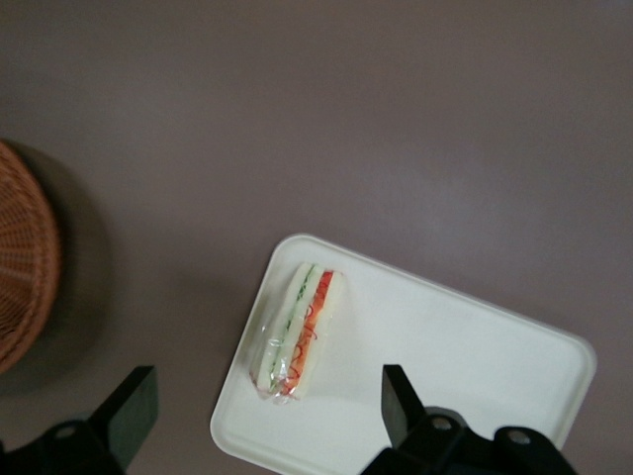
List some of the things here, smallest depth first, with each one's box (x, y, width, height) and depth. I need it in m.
wrapped sandwich: [250, 263, 93, 140], 0.405 m
brown wicker basket: [0, 142, 60, 231], 0.414 m
white plastic tray: [211, 235, 384, 240], 0.426 m

